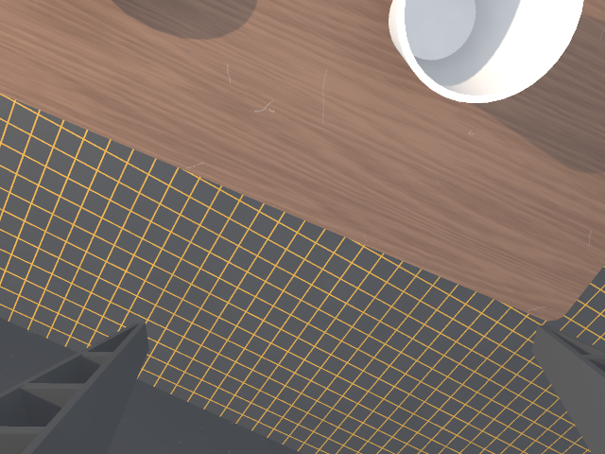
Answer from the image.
Input: How far off is the cup at (482, 43) from whoever took this picture?
Output: 232 millimeters
Input: What's the range from the camera to pixel (183, 148)?
Output: 279 millimeters
Input: Is pixel (155, 277) less than 200 millimeters from the camera? Yes or no?
Output: no
Input: Estimate the true distance between pixel (544, 190) and the cup at (482, 43).
Output: 108 millimeters
Input: Find the depth of pixel (333, 107).
Output: 268 millimeters
